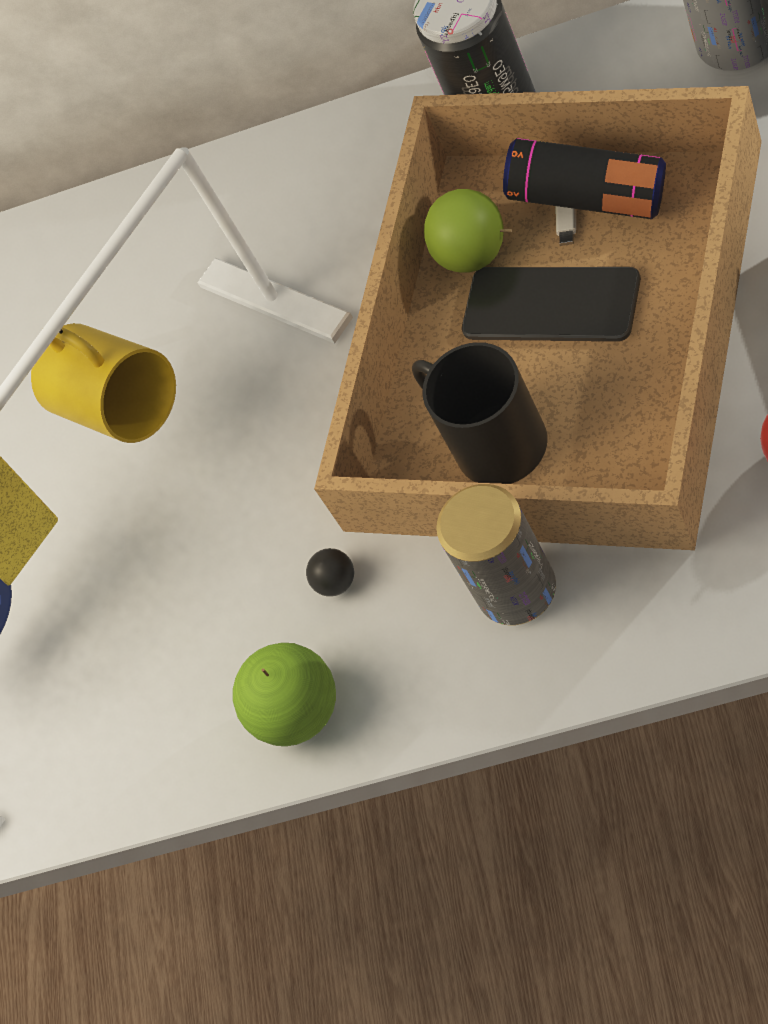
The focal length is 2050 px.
Find the distance between the plug seen at (x=566, y=225) and the camera. Measure in cm. Use a full sentence.

The plug seen at (x=566, y=225) appears at a camera distance of 179 cm.

Estimate how far from the lens pixel (x=734, y=236) is. Measure in cm. Use a full sentence.

Pixel (x=734, y=236) lies at roughly 170 cm from the camera.

What's the depth to the can seen at (x=584, y=178) (cm)? Use a full sentence.

The can seen at (x=584, y=178) is at a depth of 174 cm.

What is the true 3D distance from the mug seen at (x=476, y=397) to pixel (x=611, y=99) (cm)? Use a full sentence.

The distance separating the mug seen at (x=476, y=397) and pixel (x=611, y=99) is roughly 29 cm.

The phone seen at (x=552, y=303) — depth (cm)? Use a full sentence.

Seen from the camera, the phone seen at (x=552, y=303) lies at a depth of 176 cm.

